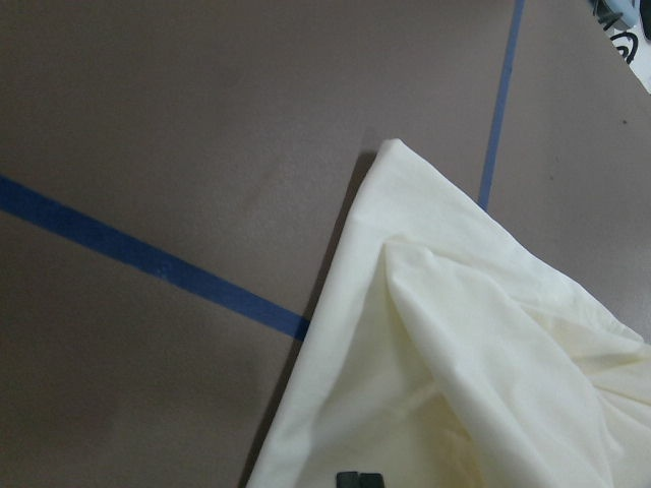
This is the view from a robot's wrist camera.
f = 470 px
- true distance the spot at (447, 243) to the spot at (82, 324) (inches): 7.1
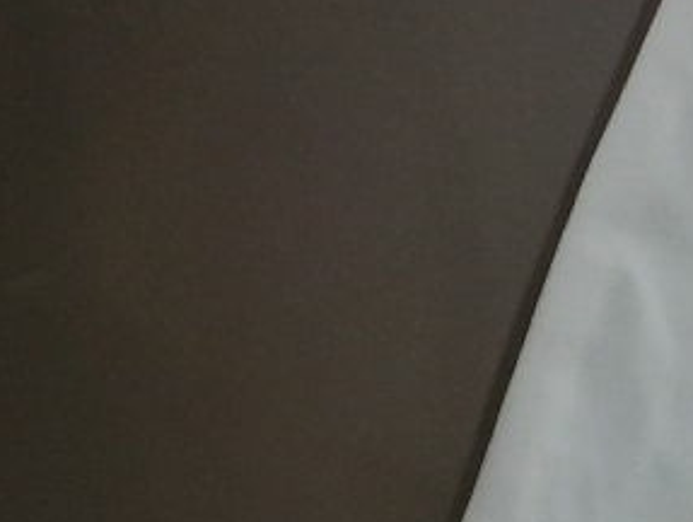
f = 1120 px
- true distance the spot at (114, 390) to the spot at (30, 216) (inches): 1.3
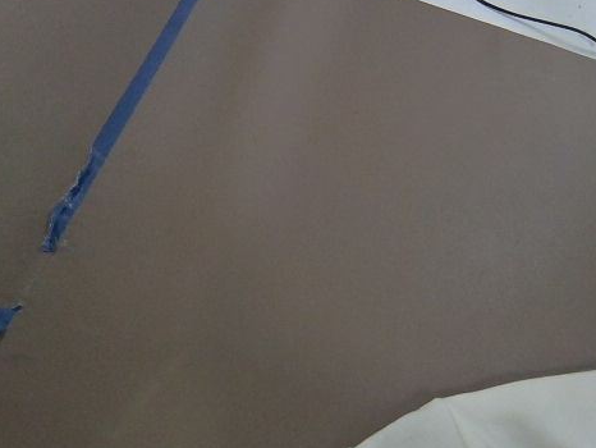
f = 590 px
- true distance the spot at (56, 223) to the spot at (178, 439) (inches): 4.6
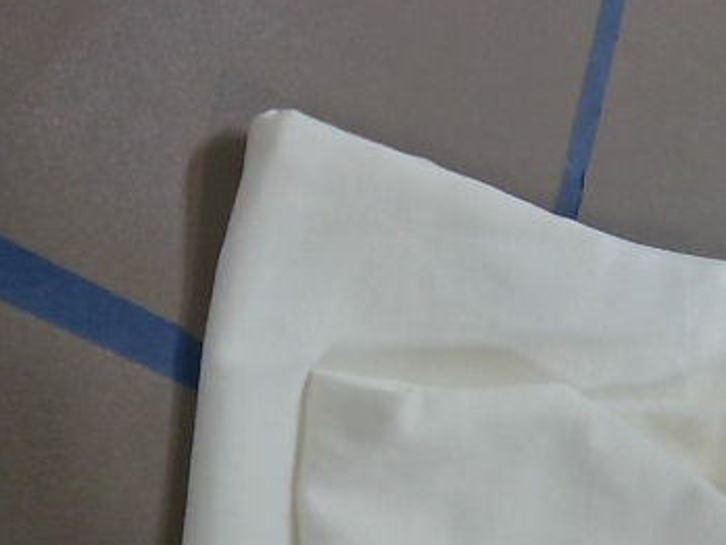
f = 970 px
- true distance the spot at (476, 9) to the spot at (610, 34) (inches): 2.3
